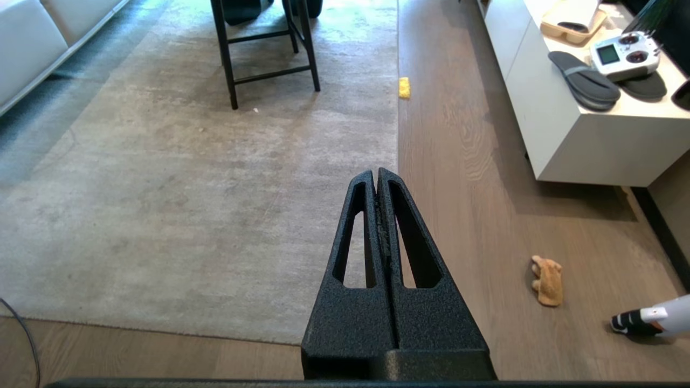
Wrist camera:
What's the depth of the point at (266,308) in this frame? That's 1.04 meters.
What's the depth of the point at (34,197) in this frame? That's 1.29 meters.
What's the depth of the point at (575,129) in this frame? That's 1.02 meters.
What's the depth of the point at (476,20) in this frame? That's 2.17 meters.
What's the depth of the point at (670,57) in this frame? That's 1.20 meters.
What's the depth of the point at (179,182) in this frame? That's 1.34 meters.
